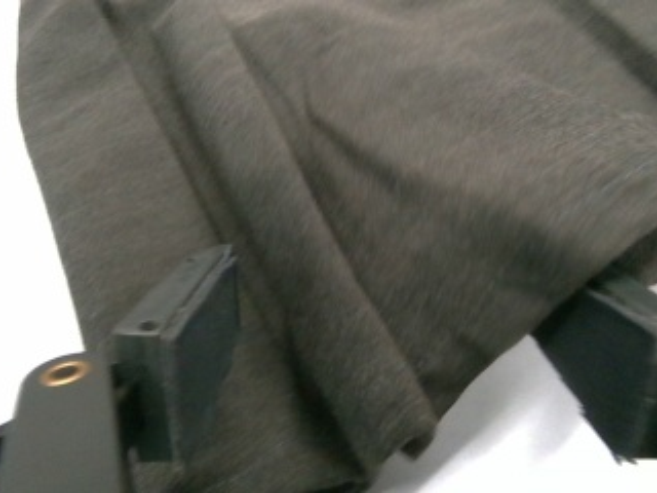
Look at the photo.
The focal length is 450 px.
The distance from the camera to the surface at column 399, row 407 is 0.084 m.
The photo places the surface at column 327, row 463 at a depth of 0.089 m.
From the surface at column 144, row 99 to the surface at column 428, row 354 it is 0.141 m.
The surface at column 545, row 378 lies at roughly 0.138 m from the camera.
